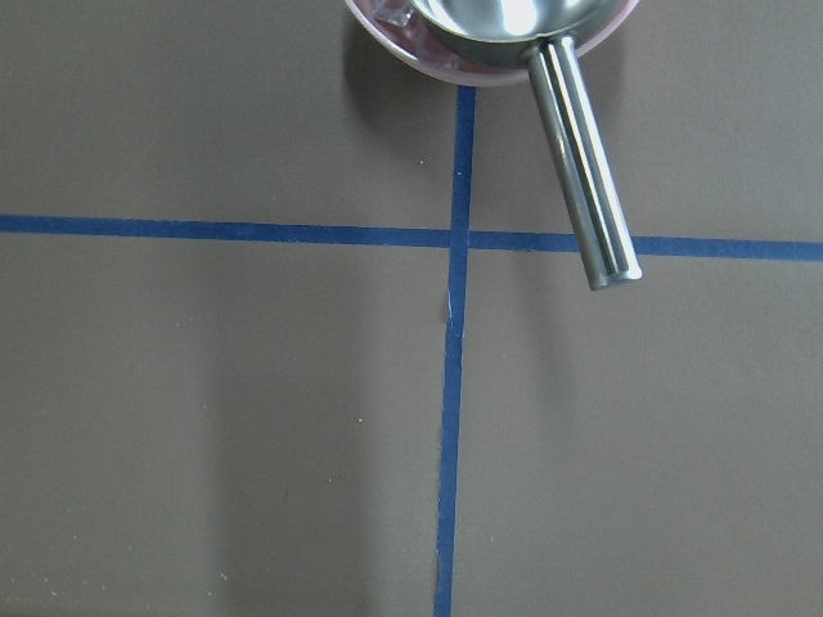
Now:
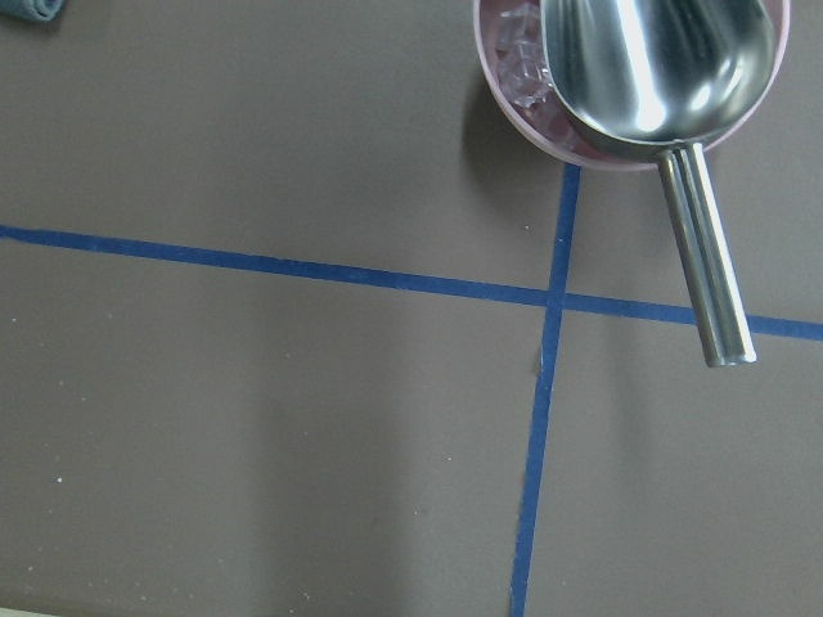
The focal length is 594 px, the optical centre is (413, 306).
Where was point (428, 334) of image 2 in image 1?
[326, 288]
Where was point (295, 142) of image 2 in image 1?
[160, 89]
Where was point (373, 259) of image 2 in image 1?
[259, 211]
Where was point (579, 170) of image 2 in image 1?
[473, 94]
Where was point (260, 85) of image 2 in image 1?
[116, 29]
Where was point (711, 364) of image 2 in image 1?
[594, 286]
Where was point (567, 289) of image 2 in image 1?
[471, 227]
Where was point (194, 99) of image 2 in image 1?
[47, 51]
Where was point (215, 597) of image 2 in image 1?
[129, 584]
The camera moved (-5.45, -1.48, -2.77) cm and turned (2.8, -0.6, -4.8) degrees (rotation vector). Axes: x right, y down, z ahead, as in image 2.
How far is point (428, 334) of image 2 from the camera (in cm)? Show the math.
Same point in image 1: (326, 288)
Lens distortion: small
With the camera's turn undone = (326, 288) rotated by (-2.8, 0.6, 4.8) degrees = (333, 310)
Parallax in x = 333 - 428 = -95 px
Pixels from centre = 333 - 413 = -80 px
Depth = (focal length * move right - pixels from centre * move ahead) / parallax = (594 * (-5.45) - (-80) * (-2.77)) / (-95) = (-3237.3 - 221.6) / (-95) = -3458.9 / (-95) = 36.4 cm
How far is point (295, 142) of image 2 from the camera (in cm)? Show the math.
Same point in image 1: (160, 89)
Lens distortion: small
With the camera's turn undone = (160, 89) rotated by (-2.8, 0.6, 4.8) degrees = (189, 103)
Parallax in x = 189 - 295 = -106 px
Pixels from centre = 189 - 413 = -224 px
Depth = (focal length * move right - pixels from centre * move ahead) / parallax = (594 * (-5.45) - (-224) * (-2.77)) / (-106) = (-3237.3 - 620.48) / (-106) = -3857.78 / (-106) = 36.4 cm
